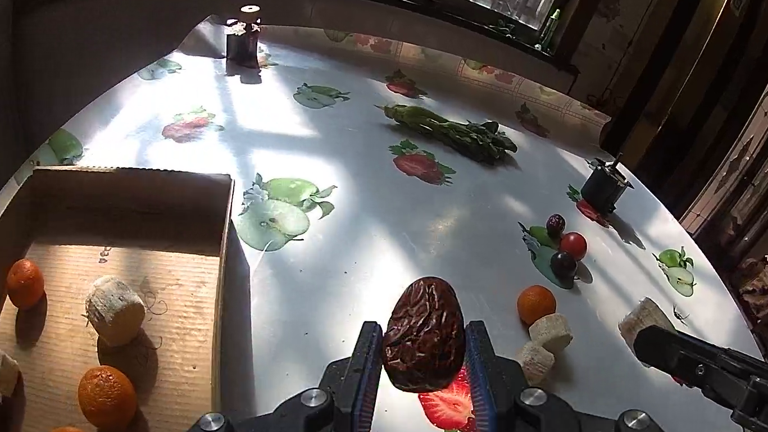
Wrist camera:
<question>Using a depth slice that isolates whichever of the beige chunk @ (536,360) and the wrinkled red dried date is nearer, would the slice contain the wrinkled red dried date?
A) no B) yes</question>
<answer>B)</answer>
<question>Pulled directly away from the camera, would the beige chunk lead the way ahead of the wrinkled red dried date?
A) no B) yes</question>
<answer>B)</answer>
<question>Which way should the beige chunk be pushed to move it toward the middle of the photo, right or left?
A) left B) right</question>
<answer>A)</answer>
